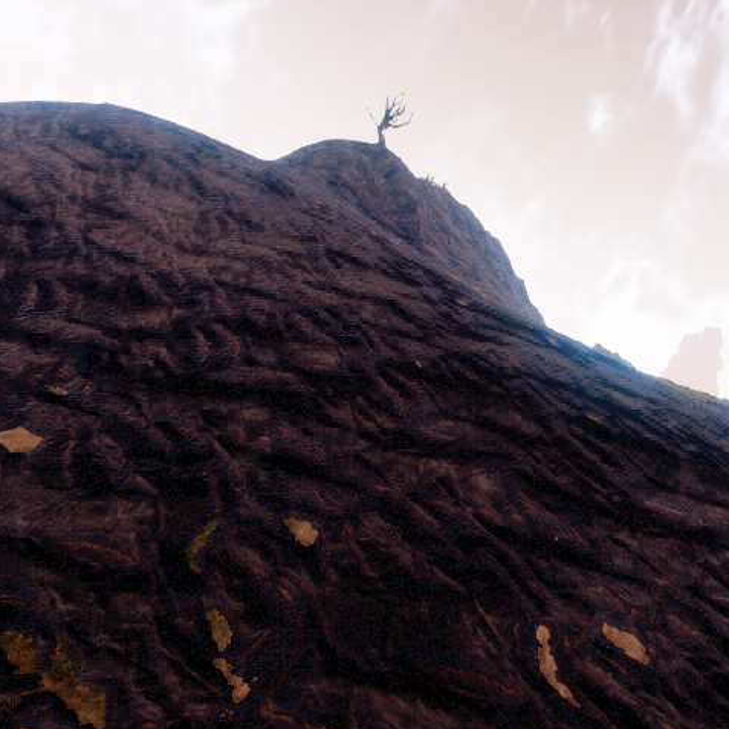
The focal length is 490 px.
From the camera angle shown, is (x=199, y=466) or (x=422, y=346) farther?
(x=422, y=346)

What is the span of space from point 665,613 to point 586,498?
1.51 metres

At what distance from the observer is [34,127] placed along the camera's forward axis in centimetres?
1359

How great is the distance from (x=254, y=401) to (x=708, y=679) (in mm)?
5523

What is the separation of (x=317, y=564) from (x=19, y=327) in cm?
604

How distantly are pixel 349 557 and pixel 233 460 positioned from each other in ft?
5.86

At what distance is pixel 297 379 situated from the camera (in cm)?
731

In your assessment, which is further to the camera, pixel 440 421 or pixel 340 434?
pixel 440 421

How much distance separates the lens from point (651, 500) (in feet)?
19.9

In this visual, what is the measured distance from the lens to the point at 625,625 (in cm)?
436

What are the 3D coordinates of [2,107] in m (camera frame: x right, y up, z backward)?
(-9.90, 7.13, -14.05)

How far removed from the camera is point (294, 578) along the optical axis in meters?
4.29

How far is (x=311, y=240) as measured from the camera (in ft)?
41.1

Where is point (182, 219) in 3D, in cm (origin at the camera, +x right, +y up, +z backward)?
(-434, 355, -1211)

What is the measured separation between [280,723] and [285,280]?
8211mm

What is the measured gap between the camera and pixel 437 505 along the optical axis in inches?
213

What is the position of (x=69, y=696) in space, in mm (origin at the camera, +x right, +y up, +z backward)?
(-1702, -1927, -3201)

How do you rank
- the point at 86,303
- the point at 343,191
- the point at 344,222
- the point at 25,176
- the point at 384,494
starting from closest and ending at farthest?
the point at 384,494
the point at 86,303
the point at 25,176
the point at 344,222
the point at 343,191

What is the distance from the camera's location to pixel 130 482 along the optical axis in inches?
200

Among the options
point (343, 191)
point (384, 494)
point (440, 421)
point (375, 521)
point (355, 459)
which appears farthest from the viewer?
point (343, 191)

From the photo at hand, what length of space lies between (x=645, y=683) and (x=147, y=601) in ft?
12.8

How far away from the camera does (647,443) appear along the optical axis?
7.32 metres

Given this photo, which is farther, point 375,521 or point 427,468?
point 427,468
